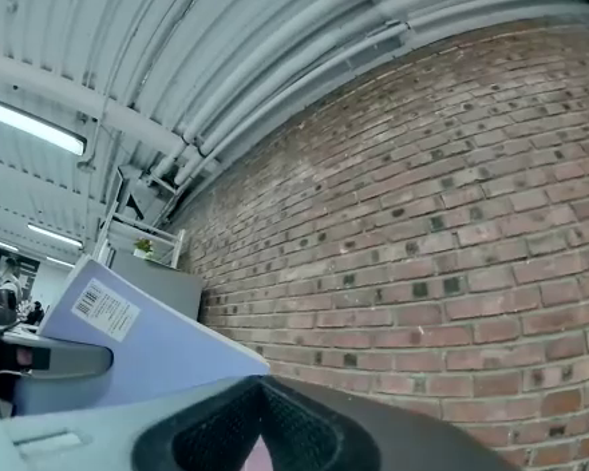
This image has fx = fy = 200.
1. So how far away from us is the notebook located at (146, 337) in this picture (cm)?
15.3 centimetres
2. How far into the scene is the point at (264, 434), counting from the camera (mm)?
75 millimetres
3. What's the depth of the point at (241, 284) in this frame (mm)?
914 millimetres
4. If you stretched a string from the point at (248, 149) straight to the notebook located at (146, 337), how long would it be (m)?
1.614 metres
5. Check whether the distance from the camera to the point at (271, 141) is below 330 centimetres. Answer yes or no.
Yes
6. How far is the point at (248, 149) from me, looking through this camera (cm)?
154.9 centimetres
